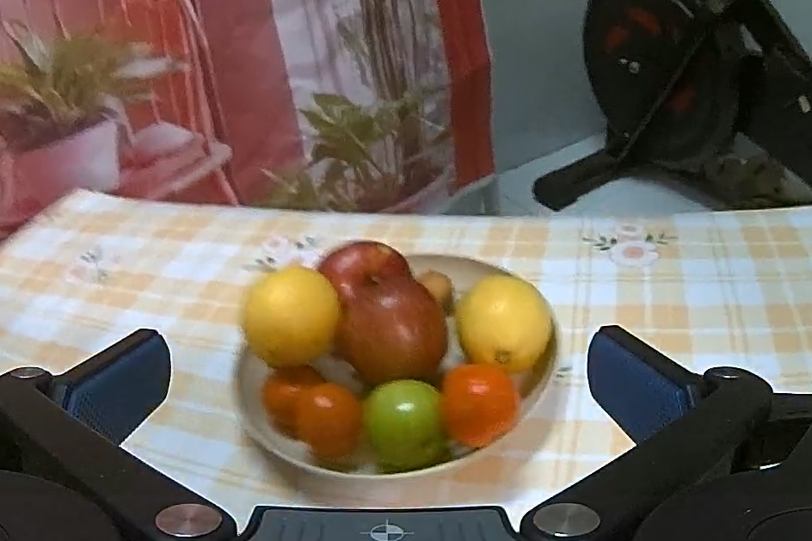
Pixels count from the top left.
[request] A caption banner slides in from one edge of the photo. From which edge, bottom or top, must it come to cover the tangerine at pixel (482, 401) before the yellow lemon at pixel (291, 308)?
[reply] Bottom.
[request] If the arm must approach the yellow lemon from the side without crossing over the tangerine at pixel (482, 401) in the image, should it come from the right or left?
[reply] Left.
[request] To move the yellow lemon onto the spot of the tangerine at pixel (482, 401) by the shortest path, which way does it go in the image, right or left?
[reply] Right.
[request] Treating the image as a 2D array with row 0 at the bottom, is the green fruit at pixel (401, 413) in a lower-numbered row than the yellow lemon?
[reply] Yes.
